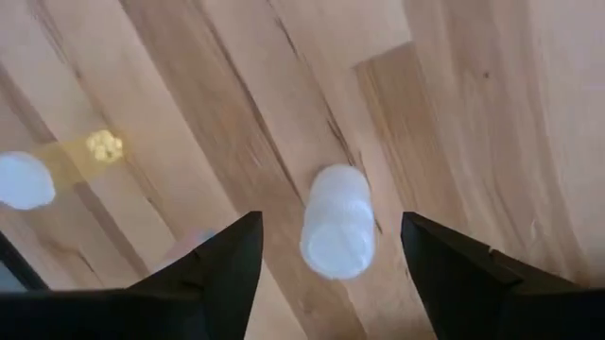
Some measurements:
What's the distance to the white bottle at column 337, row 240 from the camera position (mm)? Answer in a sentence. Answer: The estimated depth of the white bottle at column 337, row 240 from the camera is 126 mm.
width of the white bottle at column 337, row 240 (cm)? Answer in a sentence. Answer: The physical width of the white bottle at column 337, row 240 comes out to 3.1 cm.
